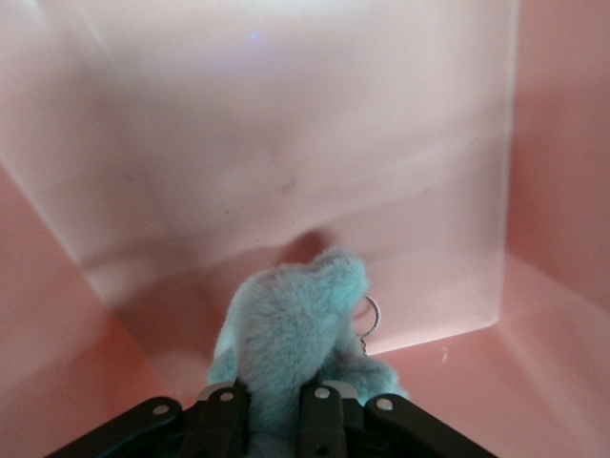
distance camera to the pink bin seen at x=534, y=144 (inches): 5.9
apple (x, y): no apple in view
